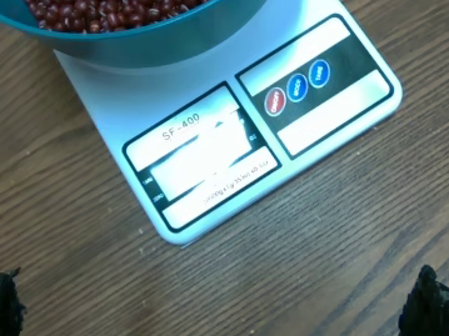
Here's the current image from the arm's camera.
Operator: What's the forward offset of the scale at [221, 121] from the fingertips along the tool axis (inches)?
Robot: 5.2in
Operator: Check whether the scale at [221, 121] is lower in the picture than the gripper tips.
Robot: no
